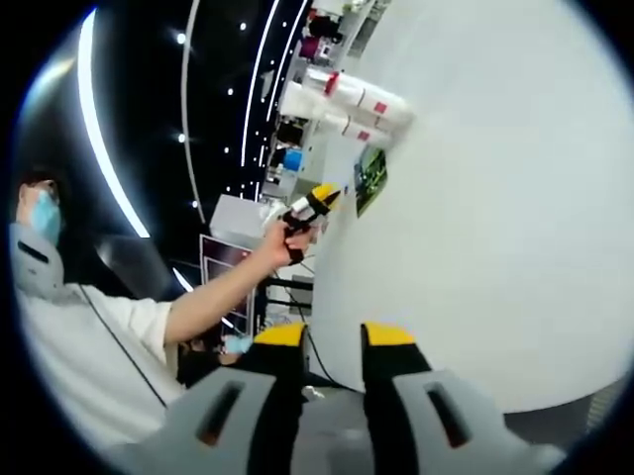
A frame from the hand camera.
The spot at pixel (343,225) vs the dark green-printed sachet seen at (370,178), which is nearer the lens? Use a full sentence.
The nearer to the camera, of the spot at pixel (343,225) and the dark green-printed sachet seen at (370,178), is the dark green-printed sachet seen at (370,178).
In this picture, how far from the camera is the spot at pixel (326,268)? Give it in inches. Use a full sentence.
The spot at pixel (326,268) is at a depth of 20.6 inches.
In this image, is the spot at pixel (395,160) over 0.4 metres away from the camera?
No.
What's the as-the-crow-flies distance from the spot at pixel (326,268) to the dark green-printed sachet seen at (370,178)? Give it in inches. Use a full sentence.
Measured point to point, the spot at pixel (326,268) and the dark green-printed sachet seen at (370,178) are 10.4 inches apart.
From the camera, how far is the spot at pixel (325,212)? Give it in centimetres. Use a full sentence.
The range from the camera to the spot at pixel (325,212) is 45.1 centimetres.
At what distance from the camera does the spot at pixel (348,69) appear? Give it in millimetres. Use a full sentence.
The spot at pixel (348,69) is at a depth of 1692 millimetres.
